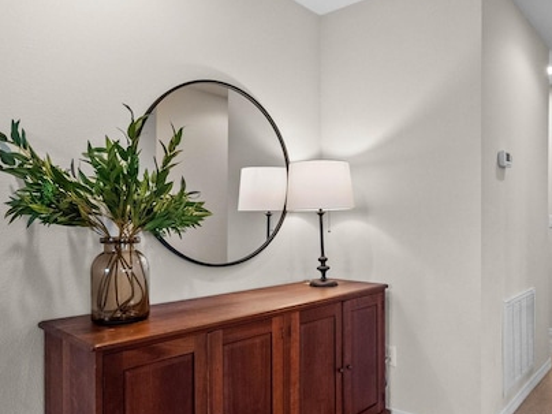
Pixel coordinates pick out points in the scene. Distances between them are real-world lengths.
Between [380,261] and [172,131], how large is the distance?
134cm

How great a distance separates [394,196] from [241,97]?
1.00 meters

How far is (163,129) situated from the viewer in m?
2.12

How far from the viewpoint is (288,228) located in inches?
106

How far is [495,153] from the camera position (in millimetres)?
2382

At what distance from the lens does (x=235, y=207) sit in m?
2.39

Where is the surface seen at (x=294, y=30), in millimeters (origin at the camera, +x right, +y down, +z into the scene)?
(125, -1068, 2803)

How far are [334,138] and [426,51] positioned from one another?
0.76 metres

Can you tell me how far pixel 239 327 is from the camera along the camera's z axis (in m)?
1.76

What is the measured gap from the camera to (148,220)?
1.71 meters

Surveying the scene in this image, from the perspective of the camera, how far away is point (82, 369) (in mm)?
1462

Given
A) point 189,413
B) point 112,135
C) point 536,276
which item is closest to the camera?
point 189,413

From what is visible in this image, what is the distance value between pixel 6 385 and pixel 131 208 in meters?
0.74

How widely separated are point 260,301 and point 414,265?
933 millimetres

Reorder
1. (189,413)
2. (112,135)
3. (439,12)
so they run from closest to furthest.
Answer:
1. (189,413)
2. (112,135)
3. (439,12)

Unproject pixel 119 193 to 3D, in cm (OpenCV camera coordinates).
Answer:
(-52, -4, 165)

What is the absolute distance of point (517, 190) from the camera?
2.68m

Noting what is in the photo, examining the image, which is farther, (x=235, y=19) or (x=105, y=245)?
(x=235, y=19)

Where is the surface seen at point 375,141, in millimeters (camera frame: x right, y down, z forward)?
(597, -390, 2658)

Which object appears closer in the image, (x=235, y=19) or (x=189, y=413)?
(x=189, y=413)

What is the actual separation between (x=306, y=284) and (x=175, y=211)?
1.09m

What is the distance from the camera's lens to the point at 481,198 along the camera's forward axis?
221 cm

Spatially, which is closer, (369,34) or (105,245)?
(105,245)
